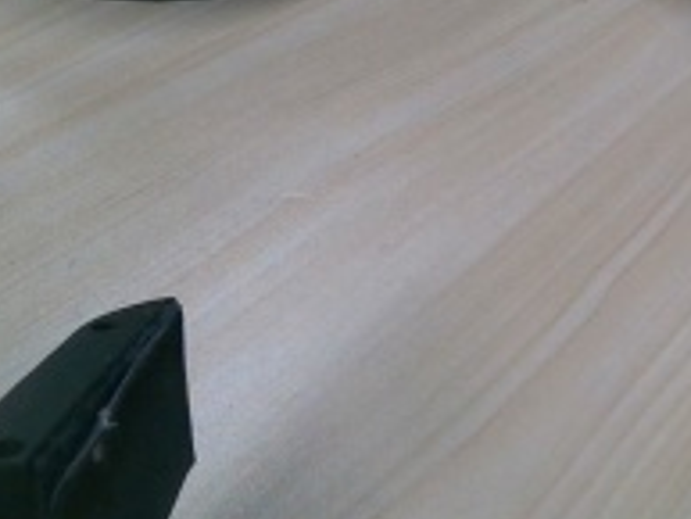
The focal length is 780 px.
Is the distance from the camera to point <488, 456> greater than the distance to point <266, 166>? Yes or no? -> No.
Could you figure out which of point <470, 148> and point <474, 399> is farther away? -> point <470, 148>
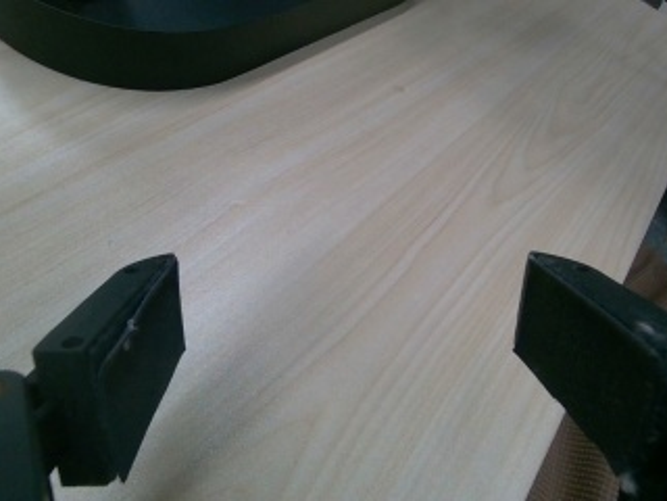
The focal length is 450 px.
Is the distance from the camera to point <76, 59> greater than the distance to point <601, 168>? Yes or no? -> No.
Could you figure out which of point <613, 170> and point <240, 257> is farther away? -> point <613, 170>
